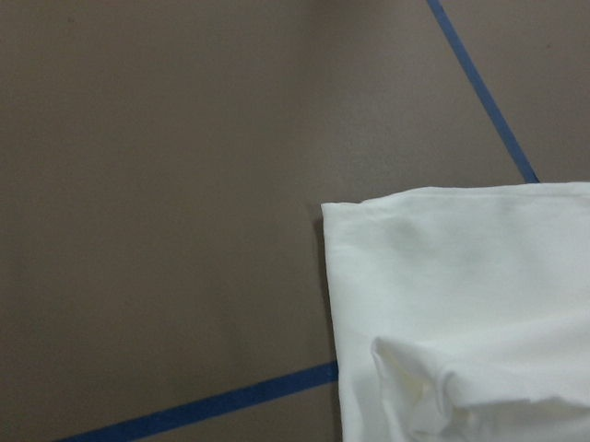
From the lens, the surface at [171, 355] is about 23 centimeters away.
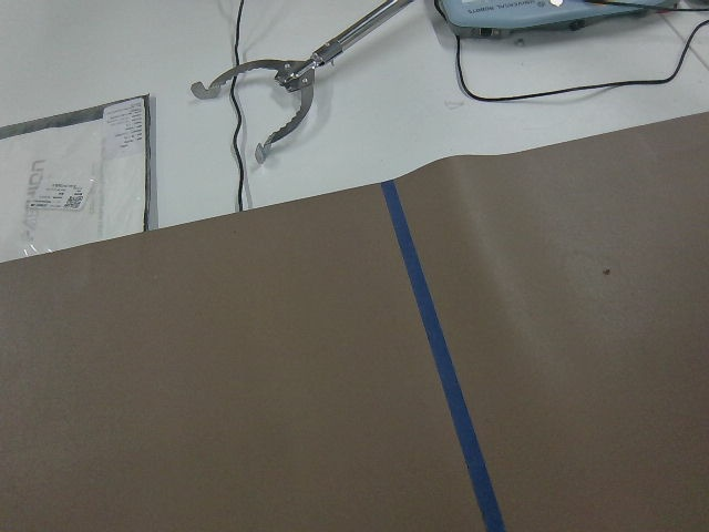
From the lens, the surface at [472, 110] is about 58 centimeters away.
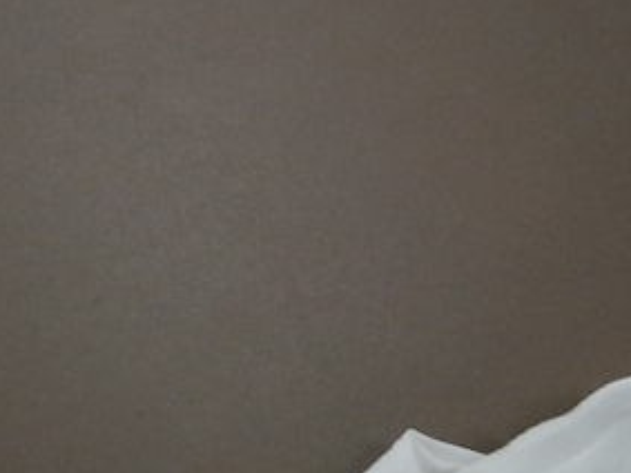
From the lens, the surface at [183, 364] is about 25 centimeters away.
